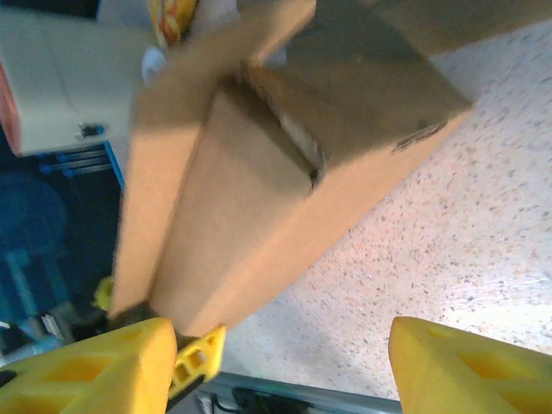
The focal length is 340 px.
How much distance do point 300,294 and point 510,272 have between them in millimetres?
223

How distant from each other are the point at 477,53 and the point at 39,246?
788mm

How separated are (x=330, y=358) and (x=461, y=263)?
0.205 metres

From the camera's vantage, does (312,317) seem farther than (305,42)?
Yes

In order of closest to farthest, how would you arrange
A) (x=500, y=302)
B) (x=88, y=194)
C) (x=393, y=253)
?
(x=500, y=302) → (x=393, y=253) → (x=88, y=194)

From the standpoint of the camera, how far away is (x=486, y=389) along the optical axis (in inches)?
2.27

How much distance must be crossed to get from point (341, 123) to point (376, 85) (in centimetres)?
5.5

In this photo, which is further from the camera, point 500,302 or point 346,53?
point 346,53

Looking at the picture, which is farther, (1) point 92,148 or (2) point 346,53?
(1) point 92,148

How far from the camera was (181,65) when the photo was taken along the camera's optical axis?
0.323 ft

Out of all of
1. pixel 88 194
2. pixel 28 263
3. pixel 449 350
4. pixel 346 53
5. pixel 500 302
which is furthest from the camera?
pixel 88 194

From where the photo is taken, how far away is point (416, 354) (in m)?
0.078

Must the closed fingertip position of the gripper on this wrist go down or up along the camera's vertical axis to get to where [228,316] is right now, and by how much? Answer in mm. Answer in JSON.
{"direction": "down", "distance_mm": 38}

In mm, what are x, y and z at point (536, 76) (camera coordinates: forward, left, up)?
(190, -148, 76)

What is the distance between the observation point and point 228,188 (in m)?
0.135

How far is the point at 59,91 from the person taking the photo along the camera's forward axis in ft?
1.181

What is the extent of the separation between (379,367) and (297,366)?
0.140m

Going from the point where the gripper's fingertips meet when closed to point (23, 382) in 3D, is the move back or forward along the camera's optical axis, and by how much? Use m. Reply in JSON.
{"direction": "back", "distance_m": 0.032}

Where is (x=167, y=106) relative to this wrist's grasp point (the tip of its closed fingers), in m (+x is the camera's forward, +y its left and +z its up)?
(0.015, 0.037, 0.068)

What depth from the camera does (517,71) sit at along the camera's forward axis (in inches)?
7.71

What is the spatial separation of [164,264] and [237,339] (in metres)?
0.392

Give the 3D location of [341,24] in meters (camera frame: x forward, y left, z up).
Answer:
(0.265, -0.050, 0.147)

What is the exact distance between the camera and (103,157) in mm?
805

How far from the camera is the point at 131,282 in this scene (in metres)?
0.198

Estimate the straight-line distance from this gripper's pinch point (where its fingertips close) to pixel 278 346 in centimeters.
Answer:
40.2

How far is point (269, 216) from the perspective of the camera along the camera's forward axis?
0.129 meters

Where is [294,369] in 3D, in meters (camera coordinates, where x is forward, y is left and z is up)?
(0.448, -0.023, -0.212)
